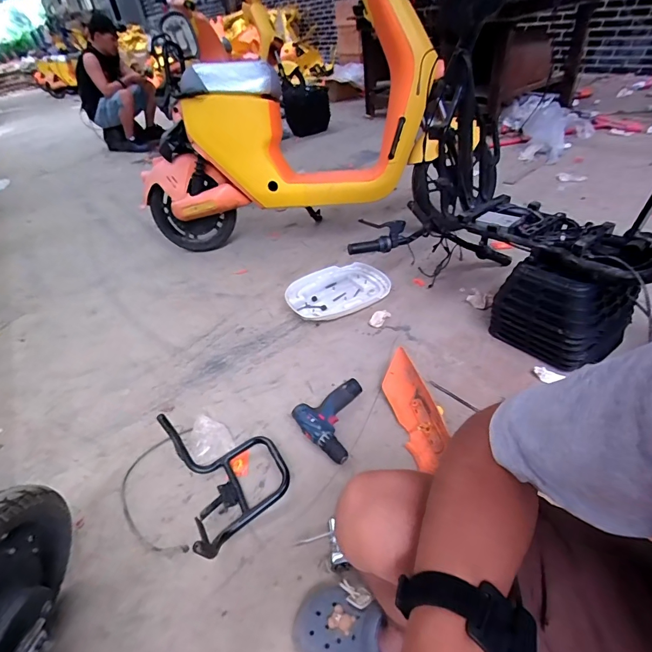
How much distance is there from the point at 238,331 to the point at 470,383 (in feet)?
2.45

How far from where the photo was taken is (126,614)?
2.320 feet

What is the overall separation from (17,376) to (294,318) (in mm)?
913

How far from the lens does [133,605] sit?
71.6cm

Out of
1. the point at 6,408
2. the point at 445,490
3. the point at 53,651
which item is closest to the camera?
the point at 445,490

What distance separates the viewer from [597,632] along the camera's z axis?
0.31 m

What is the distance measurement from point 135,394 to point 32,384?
0.37 meters

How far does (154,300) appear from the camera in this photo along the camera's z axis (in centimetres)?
149.8

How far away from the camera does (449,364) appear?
1.09 metres

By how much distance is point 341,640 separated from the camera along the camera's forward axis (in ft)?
1.96

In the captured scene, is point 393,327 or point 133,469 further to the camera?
point 393,327

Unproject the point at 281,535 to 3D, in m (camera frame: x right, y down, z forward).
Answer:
(-0.088, 0.412, 0.773)

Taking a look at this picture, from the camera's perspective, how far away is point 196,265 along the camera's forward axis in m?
1.65

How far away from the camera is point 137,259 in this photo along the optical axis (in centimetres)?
179.0

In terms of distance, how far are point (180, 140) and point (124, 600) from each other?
1.50 meters

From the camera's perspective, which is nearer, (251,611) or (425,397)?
(251,611)

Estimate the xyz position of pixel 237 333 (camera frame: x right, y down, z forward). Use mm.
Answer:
(-294, 26, 1306)

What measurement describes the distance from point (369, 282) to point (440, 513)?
3.803 ft

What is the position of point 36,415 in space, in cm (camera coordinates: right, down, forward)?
(-81.9, 25.3, 110.9)

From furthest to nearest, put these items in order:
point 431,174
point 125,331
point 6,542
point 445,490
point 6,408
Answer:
point 431,174 → point 125,331 → point 6,408 → point 6,542 → point 445,490

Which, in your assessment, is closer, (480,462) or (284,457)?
(480,462)

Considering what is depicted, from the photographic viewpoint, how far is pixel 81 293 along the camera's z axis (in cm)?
159.7

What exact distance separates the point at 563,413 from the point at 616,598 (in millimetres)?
177
